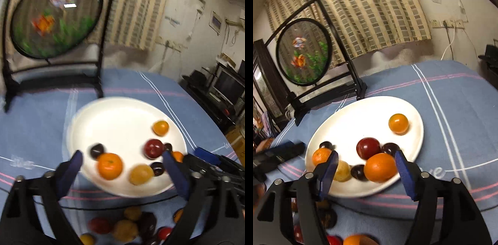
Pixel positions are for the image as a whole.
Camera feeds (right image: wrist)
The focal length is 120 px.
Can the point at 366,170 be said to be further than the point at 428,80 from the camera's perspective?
No

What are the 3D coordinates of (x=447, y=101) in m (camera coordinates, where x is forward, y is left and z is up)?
(0.229, -0.168, 0.048)

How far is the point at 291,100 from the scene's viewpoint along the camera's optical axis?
1.471ft

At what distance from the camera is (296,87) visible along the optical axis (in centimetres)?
120.1

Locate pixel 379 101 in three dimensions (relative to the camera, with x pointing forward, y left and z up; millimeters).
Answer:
(296, -12, 54)

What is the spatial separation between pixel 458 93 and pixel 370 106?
23.8cm

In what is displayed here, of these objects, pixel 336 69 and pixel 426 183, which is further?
pixel 336 69

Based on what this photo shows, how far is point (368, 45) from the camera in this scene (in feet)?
2.677

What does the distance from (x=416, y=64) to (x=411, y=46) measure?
0.518 m

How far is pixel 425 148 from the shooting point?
17.7cm

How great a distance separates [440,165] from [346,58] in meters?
0.395

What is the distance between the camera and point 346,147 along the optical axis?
0.244 metres

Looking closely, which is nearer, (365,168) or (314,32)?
(365,168)

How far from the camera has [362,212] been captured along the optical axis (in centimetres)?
13.1

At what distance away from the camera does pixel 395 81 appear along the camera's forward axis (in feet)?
1.285

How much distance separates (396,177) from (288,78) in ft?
1.860

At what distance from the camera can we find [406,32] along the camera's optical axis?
1.980ft
